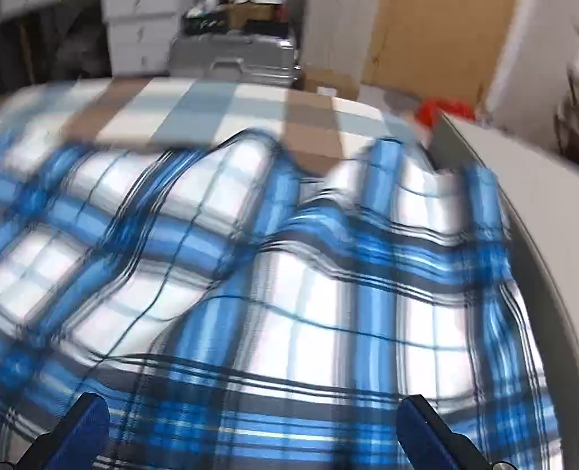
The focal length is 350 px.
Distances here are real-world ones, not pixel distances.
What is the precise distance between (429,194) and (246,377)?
0.201 metres

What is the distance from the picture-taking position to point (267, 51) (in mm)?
1175

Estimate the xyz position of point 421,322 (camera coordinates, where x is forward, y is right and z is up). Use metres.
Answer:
(0.192, 0.080, -0.049)

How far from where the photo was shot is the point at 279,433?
5.13 inches

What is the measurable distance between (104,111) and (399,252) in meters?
0.384

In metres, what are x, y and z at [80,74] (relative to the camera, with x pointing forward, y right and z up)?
(1.438, -1.052, 0.913)

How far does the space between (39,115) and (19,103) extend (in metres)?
0.114

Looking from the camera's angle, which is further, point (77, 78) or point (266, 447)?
point (77, 78)

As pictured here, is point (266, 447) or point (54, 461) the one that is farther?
point (266, 447)

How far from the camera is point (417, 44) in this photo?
171.8cm

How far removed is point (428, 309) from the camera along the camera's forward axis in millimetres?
199

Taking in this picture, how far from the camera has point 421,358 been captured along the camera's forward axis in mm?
176

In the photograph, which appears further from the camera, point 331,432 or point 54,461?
point 331,432

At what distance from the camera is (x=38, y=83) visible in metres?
1.467

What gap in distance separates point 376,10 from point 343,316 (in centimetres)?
150.1

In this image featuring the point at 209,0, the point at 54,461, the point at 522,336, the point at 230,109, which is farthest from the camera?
the point at 209,0

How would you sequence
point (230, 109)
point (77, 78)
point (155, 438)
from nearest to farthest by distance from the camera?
point (155, 438)
point (230, 109)
point (77, 78)

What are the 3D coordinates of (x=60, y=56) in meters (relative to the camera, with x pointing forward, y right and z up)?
(1.351, -1.154, 1.026)

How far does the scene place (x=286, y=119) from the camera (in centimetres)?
39.2

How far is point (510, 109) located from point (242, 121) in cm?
209.7

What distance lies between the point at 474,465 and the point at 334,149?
1.073 feet

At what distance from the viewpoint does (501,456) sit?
135mm

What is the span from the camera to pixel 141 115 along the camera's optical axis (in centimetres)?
36.8
